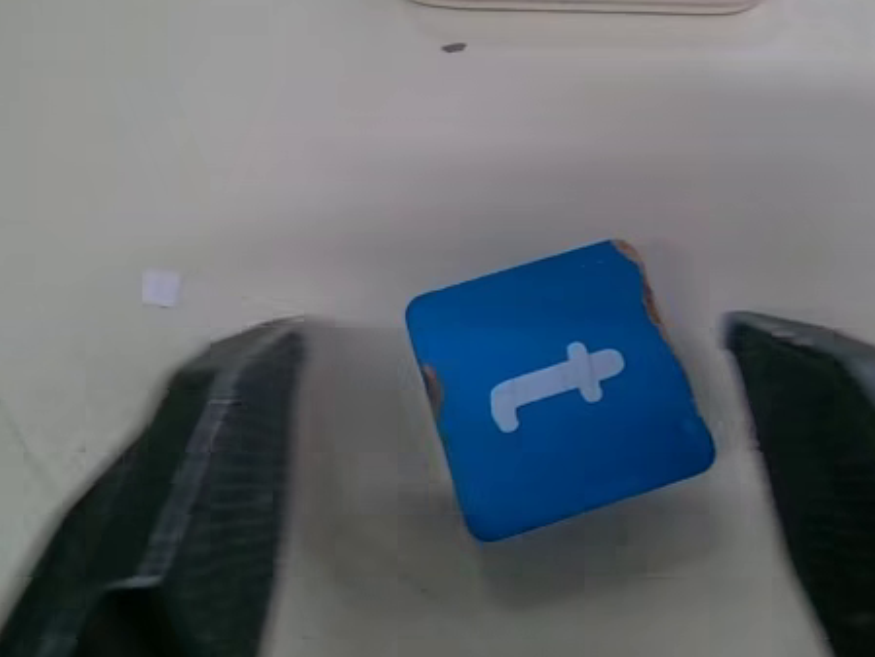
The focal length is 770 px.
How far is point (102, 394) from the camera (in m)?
0.100
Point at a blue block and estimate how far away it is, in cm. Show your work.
Pixel: (566, 412)
Edges: (520, 267), (596, 505)
Apparent size = √((596 − 520)² + (505 − 267)²) = 250 px
Real size ≈ 3.0 cm
Depth = focal length × real size ÷ apparent size = 770 × 3.0 ÷ 250 = 9.2 cm
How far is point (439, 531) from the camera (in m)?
0.098
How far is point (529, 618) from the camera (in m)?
0.095
